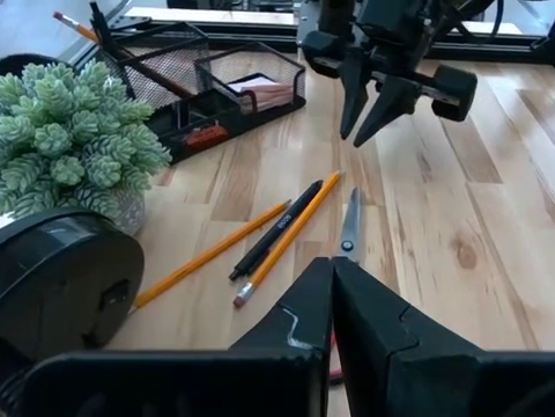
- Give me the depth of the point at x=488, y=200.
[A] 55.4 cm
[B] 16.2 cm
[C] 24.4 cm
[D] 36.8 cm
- [D] 36.8 cm
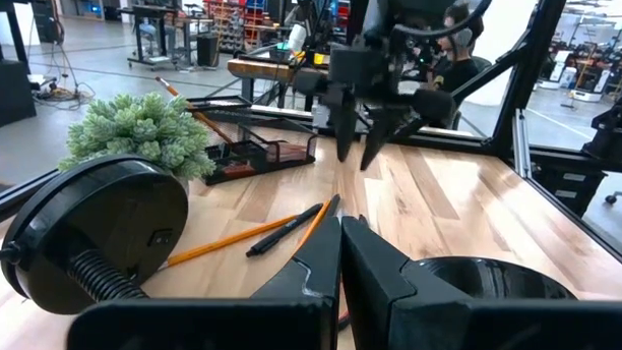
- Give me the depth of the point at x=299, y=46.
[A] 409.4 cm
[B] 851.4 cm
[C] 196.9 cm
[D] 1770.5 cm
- [C] 196.9 cm
